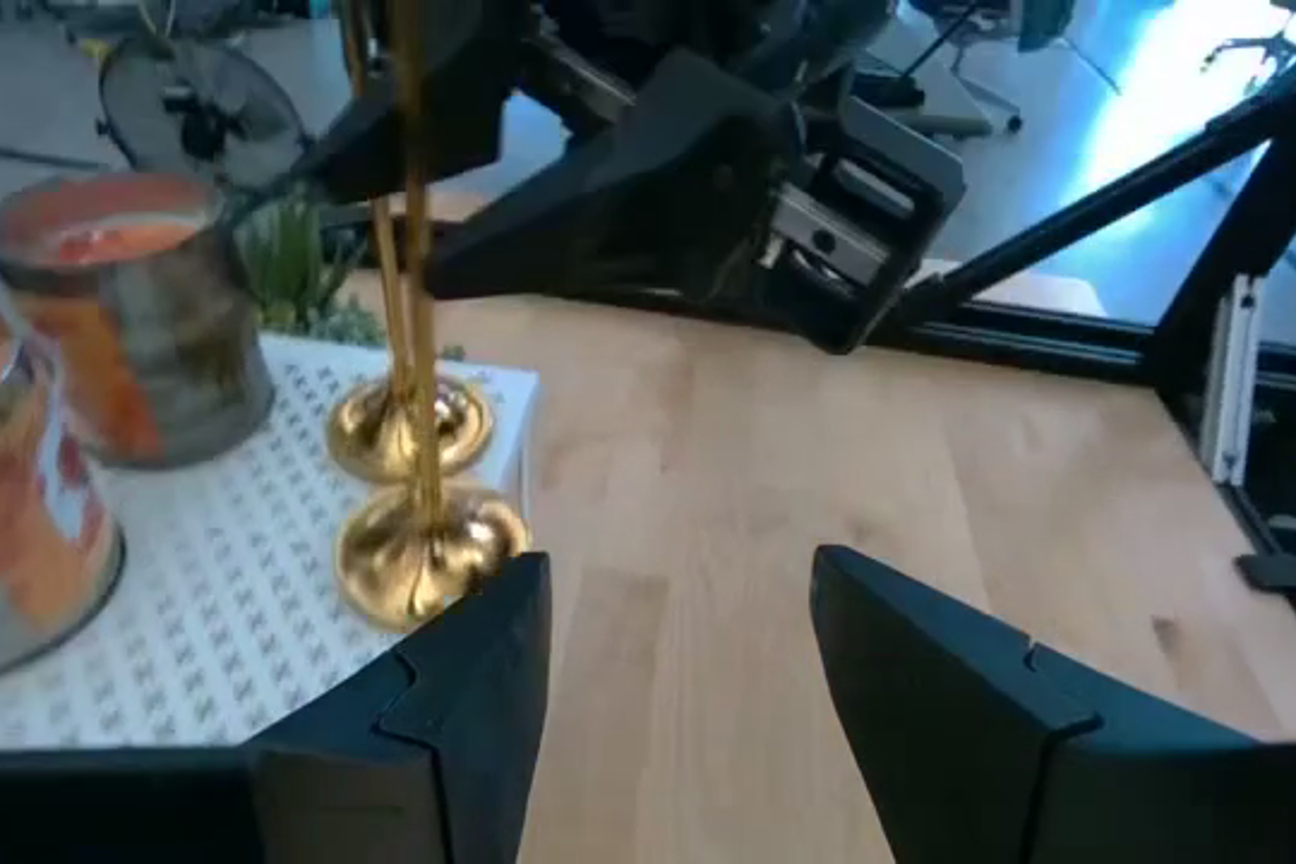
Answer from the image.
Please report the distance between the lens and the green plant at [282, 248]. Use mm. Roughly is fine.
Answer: 471 mm
